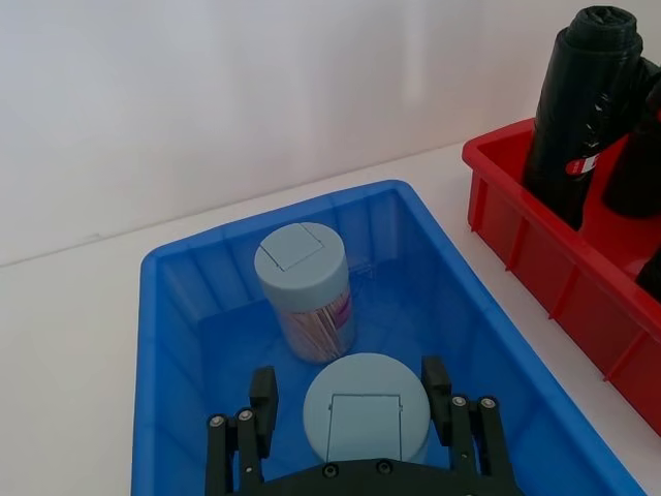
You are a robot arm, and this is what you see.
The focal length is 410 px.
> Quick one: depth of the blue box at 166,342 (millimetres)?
218 mm.
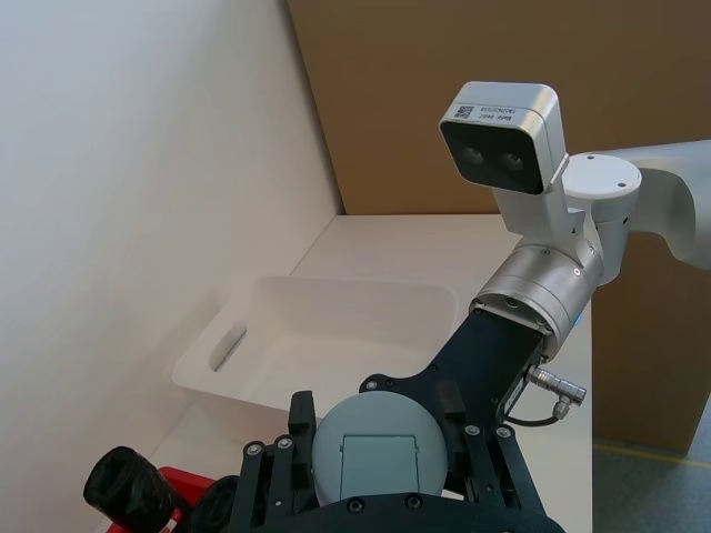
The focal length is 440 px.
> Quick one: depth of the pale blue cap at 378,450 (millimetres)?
160 mm.
